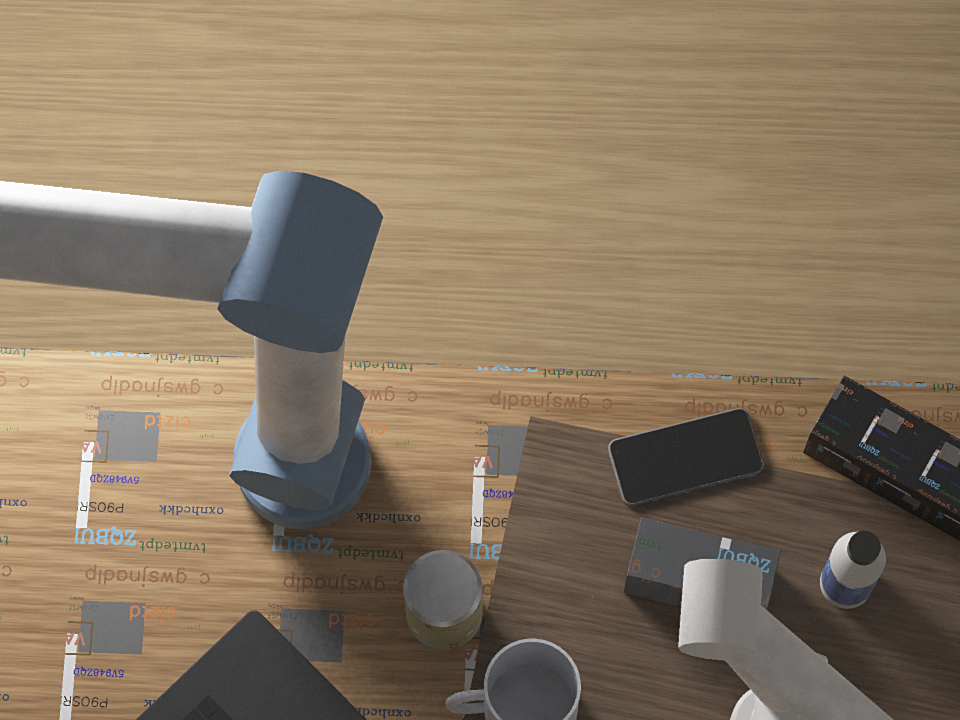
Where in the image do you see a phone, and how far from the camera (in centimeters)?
(685,457), 285.5 centimeters

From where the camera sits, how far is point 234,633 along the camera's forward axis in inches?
110.23

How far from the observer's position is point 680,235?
3.672 meters

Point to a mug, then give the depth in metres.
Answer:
(525, 685), 2.789 metres

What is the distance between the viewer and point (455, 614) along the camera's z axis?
2705mm

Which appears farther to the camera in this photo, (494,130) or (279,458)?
(494,130)

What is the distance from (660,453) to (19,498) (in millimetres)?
632

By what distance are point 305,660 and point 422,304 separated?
36.63 inches

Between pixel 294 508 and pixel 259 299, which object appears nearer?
pixel 259 299

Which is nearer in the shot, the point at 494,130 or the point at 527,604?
the point at 527,604

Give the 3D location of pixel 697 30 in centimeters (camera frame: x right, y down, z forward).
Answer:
(28.2, -42.7, 375.9)

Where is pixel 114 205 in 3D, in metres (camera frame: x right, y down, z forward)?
(-0.288, -0.122, 2.282)

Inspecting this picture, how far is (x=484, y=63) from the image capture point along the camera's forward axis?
3745 millimetres

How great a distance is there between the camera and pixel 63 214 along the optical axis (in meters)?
2.282

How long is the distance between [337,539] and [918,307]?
1.085 metres

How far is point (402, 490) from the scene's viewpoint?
2.856 metres

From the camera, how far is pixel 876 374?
3.615 m

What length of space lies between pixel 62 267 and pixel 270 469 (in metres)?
0.477

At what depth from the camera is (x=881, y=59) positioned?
12.289 ft
